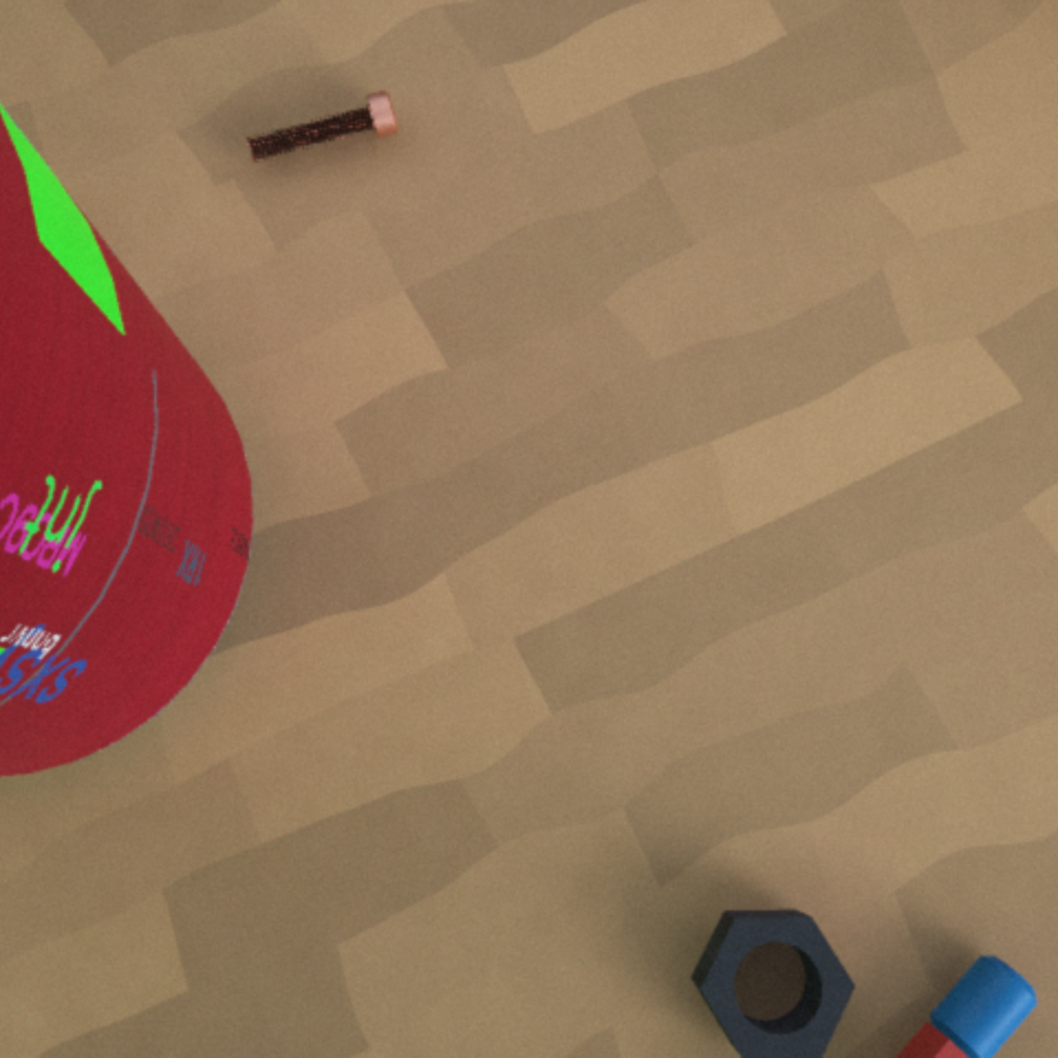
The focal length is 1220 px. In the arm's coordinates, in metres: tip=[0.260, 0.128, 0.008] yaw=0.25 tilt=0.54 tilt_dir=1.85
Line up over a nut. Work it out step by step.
Nut: at (816, 997)
Where the gripper would land: (570, 924)
Error right in the picture ~ 0.029 m
Error up in the picture ~ -0.007 m
Picture right, in the arm's axes = (cos(yaw), sin(yaw)) = (cos(0.25), sin(0.25)) = (0.969, 0.247)
Picture up, in the arm's axes = (-sin(yaw), cos(yaw)) = (-0.247, 0.969)
Move = error right * picture right + error up * picture up = 0.029 * (0.969, 0.247) + (-0.007) * (-0.247, 0.969) = (0.030, 0.000) m
New position = tip + move = (0.260, 0.128) + (0.030, 0.000) = (0.290, 0.128) m
Length of the move = sqrt(0.030**2 + 0.000**2) = 0.030 m
Already lined up (within 0.02 m)? 0.030 >= 0.02, so no
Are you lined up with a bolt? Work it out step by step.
Bolt: at (329, 128)
Where the gripper would land: (570, 924)
Error right in the picture ~ -0.034 m
Error up in the picture ~ 0.108 m
Picture right, in the arm's axes = (cos(yaw), sin(yaw)) = (cos(0.25), sin(0.25)) = (0.969, 0.247)
Picture up, in the arm's axes = (-sin(yaw), cos(yaw)) = (-0.247, 0.969)
Move = error right * picture right + error up * picture up = -0.034 * (0.969, 0.247) + 0.108 * (-0.247, 0.969) = (-0.060, 0.096) m
New position = tip + move = (0.260, 0.128) + (-0.060, 0.096) = (0.200, 0.224) m
Length of the move = sqrt((-0.060)**2 + 0.096**2) = 0.113 m
Lined up (within 0.02 m)? 0.113 >= 0.02, so no
